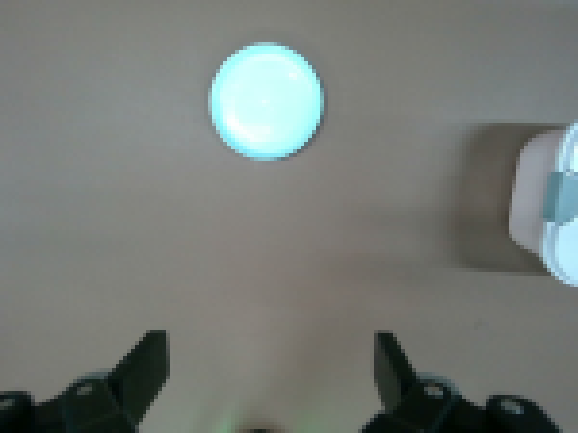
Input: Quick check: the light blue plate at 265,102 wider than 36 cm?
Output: Nope.
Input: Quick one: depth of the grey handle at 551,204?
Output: 45.0 cm.
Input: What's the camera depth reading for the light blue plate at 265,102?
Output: 58.1 cm.
